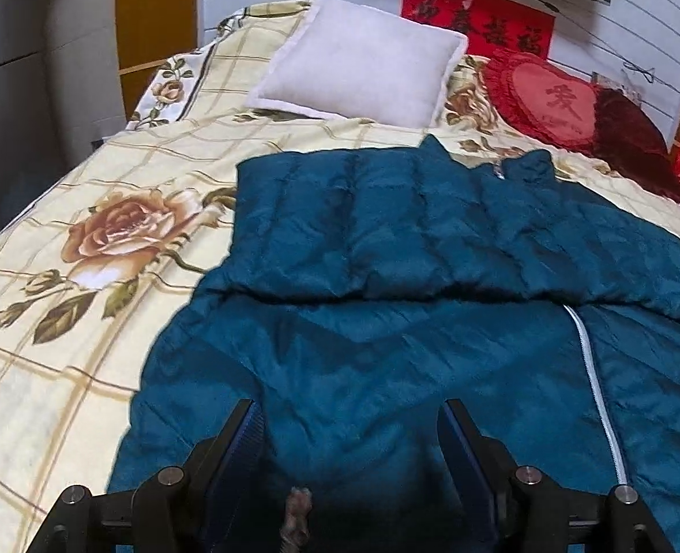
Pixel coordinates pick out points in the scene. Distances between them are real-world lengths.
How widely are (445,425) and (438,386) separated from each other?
6.8 cm

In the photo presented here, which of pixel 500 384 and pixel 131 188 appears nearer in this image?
pixel 500 384

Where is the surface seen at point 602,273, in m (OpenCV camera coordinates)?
(0.209, -0.008, 0.228)

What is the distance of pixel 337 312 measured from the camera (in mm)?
209

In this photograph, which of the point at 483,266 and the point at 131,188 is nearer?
the point at 483,266

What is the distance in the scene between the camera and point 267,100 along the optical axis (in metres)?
0.653

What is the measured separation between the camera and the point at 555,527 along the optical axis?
1.94 inches

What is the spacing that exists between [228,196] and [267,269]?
189 millimetres

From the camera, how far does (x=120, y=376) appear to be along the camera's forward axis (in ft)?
0.618

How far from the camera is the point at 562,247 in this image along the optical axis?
0.837 ft

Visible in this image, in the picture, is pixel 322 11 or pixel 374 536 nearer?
pixel 374 536

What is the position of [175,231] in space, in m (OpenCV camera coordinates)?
(-0.161, -0.047, 0.321)

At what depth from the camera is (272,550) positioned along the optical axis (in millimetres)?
108

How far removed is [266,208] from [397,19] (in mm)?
728

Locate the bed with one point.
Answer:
[6, 388]

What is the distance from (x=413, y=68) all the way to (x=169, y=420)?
2.484 feet

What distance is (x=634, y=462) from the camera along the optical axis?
12.7cm

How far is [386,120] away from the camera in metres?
0.651
